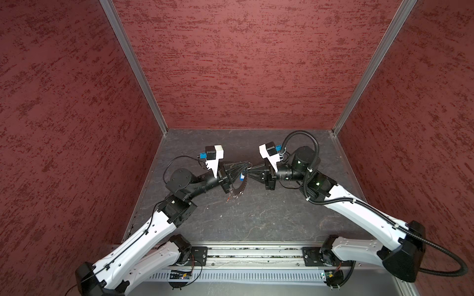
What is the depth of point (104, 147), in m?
0.73
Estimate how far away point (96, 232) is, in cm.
68.8
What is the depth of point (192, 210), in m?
0.53
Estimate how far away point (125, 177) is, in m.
0.86
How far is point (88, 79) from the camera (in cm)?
65.2
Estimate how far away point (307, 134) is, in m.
0.43
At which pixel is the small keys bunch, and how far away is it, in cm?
(249, 191), 95.2 cm
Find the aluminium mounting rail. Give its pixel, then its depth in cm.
(231, 255), 77.0 cm
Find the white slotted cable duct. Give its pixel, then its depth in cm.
(173, 276), 73.5 cm
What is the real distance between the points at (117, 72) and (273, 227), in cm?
100.6
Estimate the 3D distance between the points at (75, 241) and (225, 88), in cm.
90.6
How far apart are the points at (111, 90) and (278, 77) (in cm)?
78.9
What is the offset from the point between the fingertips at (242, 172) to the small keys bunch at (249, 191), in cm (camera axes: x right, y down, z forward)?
3.5, 15.5, 36.6
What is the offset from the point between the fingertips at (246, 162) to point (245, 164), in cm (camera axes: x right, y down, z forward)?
-0.4, 0.4, -0.3
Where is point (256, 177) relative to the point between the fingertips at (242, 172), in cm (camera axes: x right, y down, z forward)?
4.4, 1.9, 0.0
